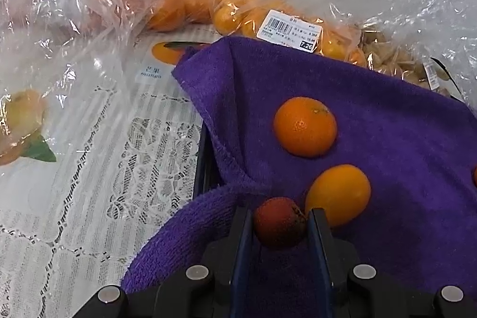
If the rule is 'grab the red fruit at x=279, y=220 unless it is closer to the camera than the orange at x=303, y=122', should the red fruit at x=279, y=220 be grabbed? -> no
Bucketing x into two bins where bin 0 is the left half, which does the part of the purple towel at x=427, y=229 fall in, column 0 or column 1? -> column 1
